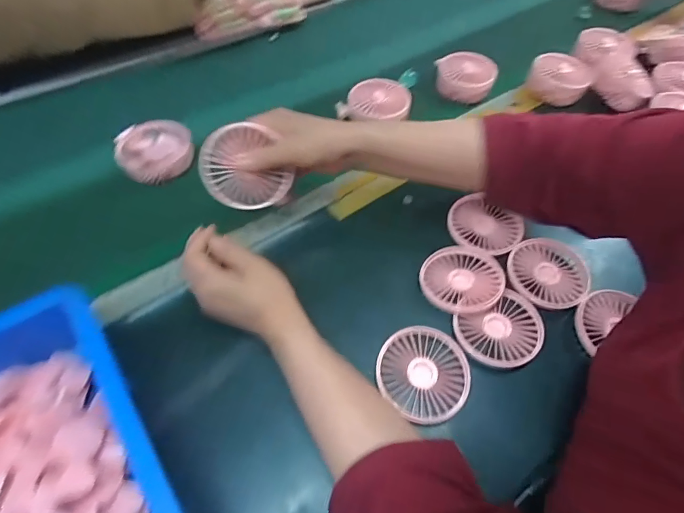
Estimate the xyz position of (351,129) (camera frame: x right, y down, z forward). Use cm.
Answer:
(1.0, -12.7, 39.8)

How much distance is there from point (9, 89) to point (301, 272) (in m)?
0.580

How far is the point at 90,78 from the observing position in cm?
65.1

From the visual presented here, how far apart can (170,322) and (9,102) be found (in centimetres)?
50.2

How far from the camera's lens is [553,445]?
36.6 centimetres

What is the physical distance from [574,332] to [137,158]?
578mm

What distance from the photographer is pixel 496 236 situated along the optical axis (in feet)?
1.561

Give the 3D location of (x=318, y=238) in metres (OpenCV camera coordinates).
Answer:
(-0.028, -0.021, 0.485)

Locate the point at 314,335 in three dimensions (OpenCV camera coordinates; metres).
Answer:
(-0.024, 0.072, 0.375)

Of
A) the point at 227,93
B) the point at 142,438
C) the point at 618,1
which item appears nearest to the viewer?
the point at 142,438

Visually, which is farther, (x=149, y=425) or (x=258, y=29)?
(x=258, y=29)

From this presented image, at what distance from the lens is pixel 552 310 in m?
0.425

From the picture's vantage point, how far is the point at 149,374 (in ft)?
1.254

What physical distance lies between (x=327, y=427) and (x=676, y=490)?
0.227 meters

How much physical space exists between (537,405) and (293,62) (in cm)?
68.0

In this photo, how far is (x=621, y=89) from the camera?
576 millimetres

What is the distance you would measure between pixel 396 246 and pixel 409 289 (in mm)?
56

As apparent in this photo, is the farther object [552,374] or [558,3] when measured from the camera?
[558,3]

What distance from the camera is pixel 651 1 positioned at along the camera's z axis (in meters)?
0.783

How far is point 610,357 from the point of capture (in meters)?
0.315

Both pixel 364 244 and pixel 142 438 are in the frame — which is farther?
pixel 364 244

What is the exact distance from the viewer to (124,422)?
1.014ft

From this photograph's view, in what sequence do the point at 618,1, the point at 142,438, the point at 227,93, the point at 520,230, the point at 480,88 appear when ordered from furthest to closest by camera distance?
the point at 618,1, the point at 227,93, the point at 480,88, the point at 520,230, the point at 142,438
